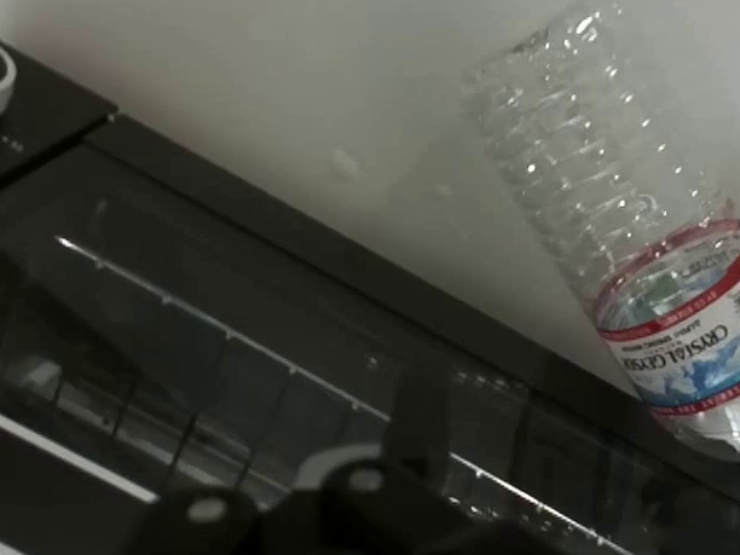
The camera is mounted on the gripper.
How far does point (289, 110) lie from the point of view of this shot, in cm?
37.3 cm.
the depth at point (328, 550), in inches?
4.5 in.
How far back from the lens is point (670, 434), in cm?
32.7 cm.
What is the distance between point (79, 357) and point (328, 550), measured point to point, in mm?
195 mm.
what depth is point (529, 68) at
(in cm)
32.5 cm.
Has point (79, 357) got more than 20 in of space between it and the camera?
No.
